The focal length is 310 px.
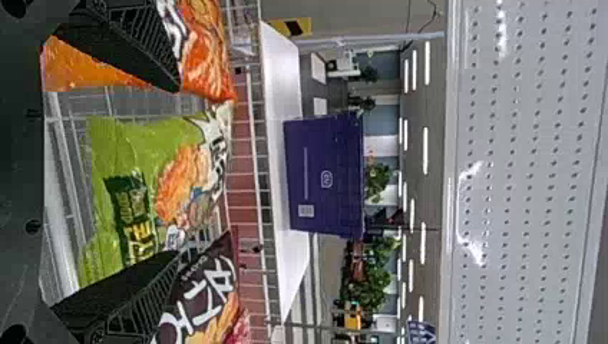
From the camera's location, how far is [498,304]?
1.446 ft

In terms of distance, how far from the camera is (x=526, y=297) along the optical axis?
432 millimetres

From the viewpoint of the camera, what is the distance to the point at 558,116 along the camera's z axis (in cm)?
38.1

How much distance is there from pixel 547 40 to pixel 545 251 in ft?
0.89

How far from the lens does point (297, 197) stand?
1.37 metres

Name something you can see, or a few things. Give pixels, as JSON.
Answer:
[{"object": "dark ceiling", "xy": [439, 108]}]

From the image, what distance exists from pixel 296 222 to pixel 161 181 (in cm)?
115.0

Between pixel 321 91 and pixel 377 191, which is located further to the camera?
pixel 377 191

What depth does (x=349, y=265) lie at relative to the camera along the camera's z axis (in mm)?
8864

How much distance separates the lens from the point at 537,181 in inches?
15.81

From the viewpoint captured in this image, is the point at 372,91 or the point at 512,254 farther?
the point at 372,91

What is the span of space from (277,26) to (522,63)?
6.250 feet

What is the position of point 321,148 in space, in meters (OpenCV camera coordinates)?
(0.073, -0.093, 1.287)

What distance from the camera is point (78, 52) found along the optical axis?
0.23 meters

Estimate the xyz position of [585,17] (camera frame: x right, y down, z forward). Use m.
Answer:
(0.325, -0.176, 0.356)

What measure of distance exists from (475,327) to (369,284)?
8978 mm

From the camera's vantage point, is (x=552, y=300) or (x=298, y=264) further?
(x=298, y=264)

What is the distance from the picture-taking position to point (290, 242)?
4.611ft
